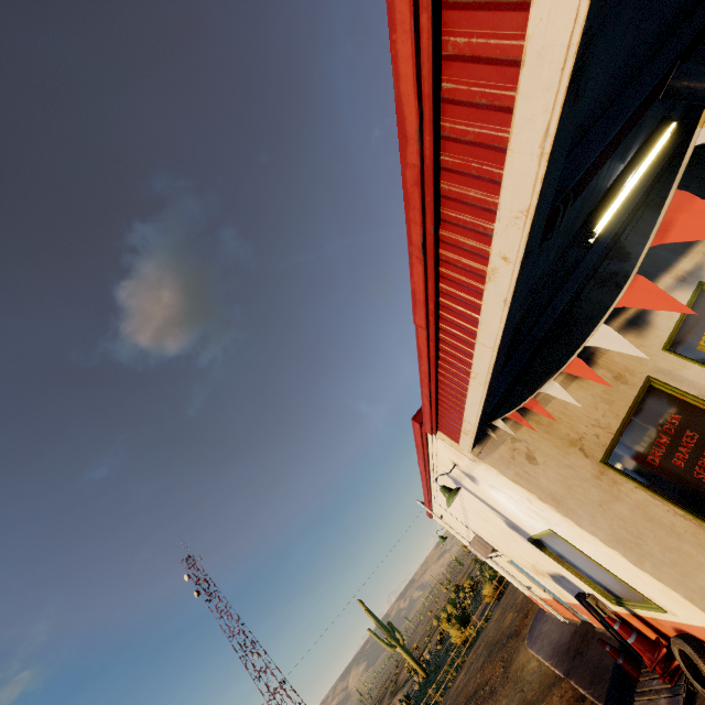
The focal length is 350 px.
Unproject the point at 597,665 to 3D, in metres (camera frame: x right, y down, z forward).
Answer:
(5.32, 6.80, 7.65)

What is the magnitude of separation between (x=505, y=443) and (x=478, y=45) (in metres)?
5.14

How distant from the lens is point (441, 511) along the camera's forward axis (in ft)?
39.4

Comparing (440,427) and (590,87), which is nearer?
(590,87)

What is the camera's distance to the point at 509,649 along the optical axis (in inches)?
554

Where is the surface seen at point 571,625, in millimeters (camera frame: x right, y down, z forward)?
(6266, 7813, 10102)

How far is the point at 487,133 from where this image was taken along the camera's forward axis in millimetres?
1742

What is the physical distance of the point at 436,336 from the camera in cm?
346

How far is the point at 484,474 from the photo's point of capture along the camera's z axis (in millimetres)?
5738

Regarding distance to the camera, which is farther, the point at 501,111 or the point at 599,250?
the point at 599,250

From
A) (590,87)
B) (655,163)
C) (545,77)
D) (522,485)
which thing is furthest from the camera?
(655,163)

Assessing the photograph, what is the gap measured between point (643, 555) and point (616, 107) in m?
5.05

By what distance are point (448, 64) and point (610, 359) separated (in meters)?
5.86

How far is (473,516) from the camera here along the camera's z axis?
29.1 feet

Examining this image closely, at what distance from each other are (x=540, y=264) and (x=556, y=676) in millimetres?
11360

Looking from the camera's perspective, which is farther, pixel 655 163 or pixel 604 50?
pixel 655 163

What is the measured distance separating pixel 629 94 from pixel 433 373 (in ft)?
10.0

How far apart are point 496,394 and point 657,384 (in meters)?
2.43

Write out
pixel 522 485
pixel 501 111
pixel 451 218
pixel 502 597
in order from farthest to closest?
pixel 502 597
pixel 522 485
pixel 451 218
pixel 501 111

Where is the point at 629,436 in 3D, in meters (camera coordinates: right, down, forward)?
(4.10, 1.25, 5.21)

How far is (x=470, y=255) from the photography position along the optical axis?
241 cm

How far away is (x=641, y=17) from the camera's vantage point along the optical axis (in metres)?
2.55

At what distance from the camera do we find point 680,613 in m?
4.49
